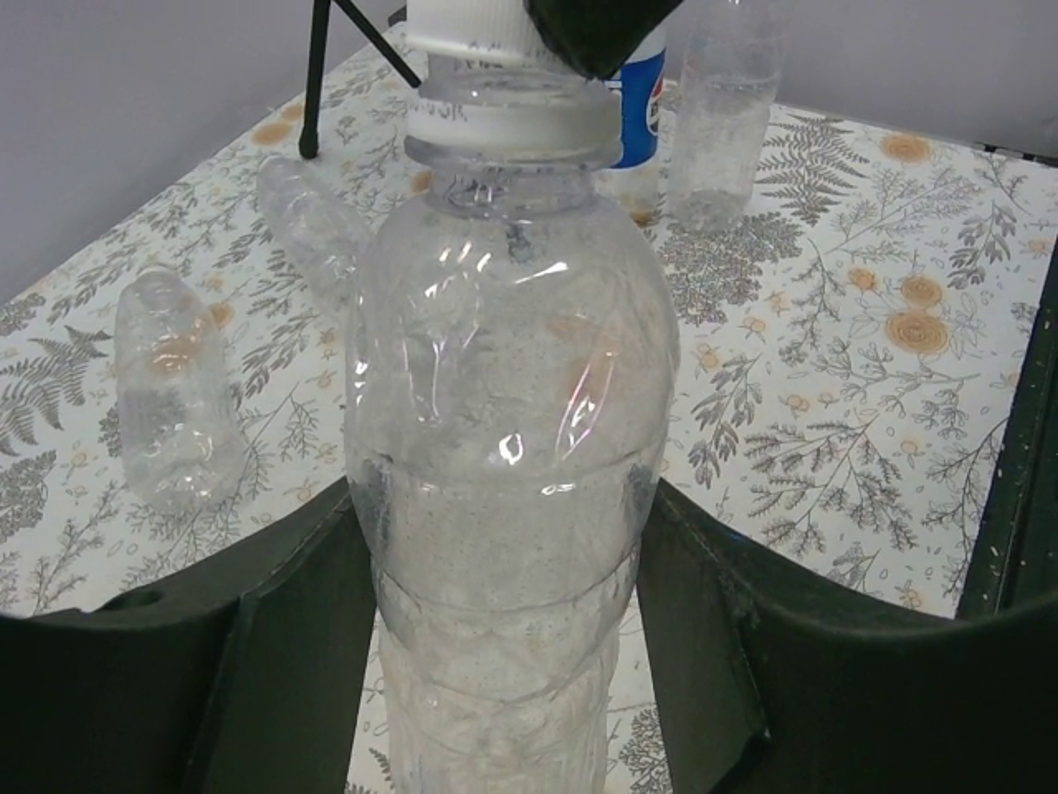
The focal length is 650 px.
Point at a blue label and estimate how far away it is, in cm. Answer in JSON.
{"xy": [637, 81], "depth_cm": 41.3}
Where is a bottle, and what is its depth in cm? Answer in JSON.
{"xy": [182, 437], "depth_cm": 42.4}
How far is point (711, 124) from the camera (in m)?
0.446
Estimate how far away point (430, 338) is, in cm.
9.1
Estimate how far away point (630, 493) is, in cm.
10.5
